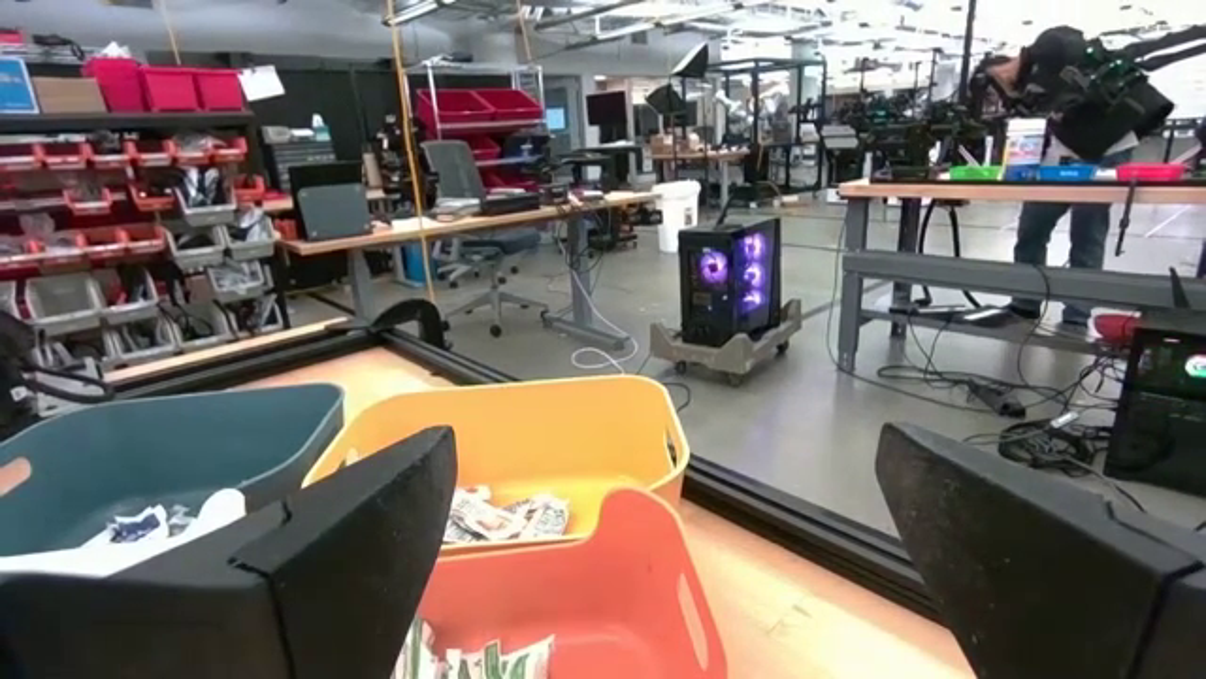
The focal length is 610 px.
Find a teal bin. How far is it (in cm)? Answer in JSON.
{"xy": [123, 455], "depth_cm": 45.5}
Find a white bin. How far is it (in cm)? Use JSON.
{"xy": [675, 191], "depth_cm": 347.0}
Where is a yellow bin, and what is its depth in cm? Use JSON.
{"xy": [562, 436], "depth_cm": 44.3}
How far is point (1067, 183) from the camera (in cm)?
135.5
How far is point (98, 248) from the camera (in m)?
1.92
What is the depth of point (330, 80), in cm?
349.3
